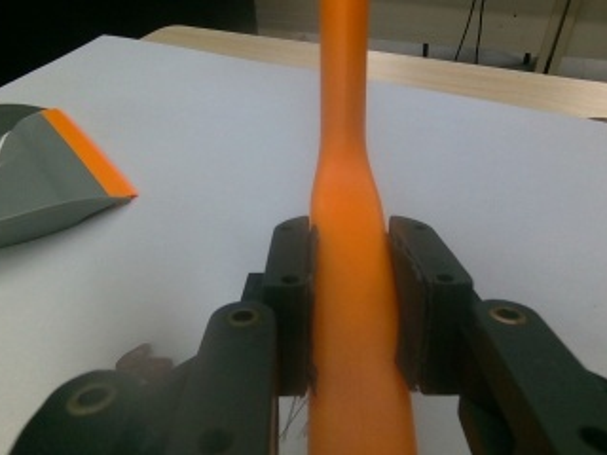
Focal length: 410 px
Q1. What's the z-distance of the spot at (427, 416) from the camera? (Unit: inches)
A1. Roughly 6.2 inches.

Q2. Tell me how far into the scene the spot at (215, 196) sits, measured from the camera. (Unit: inches)
A2. Somewhere near 10.6 inches.

Q3. Can you tell how far the spot at (154, 317) is from the camera? (Unit: inches)
A3. About 8.1 inches.

